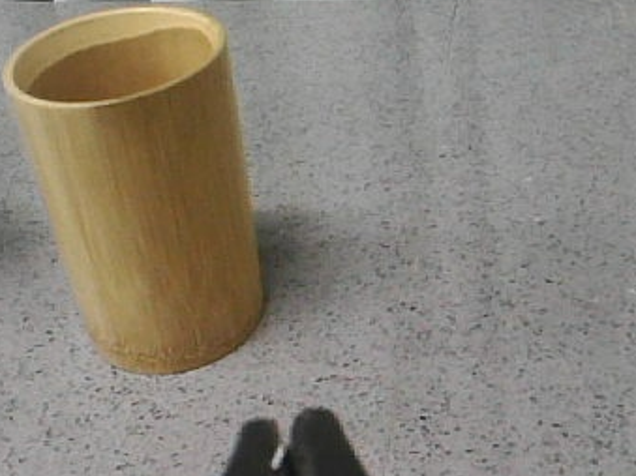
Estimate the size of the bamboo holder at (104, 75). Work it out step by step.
Physical span ≈ 14.7 cm
Edge pixels: (107, 12), (165, 371)
Span in pixels = √((165 - 107)² + (371 - 12)²) = 364 px
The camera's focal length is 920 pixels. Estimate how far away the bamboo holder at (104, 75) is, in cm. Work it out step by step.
Depth = focal length · physical span / span in pixels = 920 · 14.7 / 364 = 37.2 cm
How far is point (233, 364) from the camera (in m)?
0.383
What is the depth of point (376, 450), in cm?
34.1
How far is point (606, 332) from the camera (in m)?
0.378
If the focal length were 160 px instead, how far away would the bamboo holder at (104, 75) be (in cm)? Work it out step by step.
Depth = focal length · physical span / span in pixels = 160 · 14.7 / 364 = 6.5 cm
